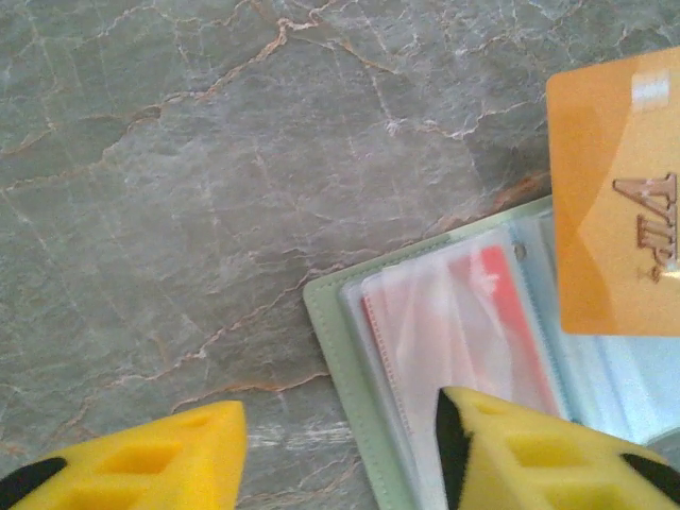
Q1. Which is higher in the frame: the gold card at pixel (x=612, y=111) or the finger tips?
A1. The gold card at pixel (x=612, y=111)

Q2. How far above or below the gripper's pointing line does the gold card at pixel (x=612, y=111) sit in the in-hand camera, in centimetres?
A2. Up by 5.7 cm

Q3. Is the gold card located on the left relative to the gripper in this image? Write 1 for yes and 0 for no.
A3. 0

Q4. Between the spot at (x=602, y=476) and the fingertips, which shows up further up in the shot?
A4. The fingertips

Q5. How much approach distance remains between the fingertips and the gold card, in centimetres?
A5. 6.2 cm

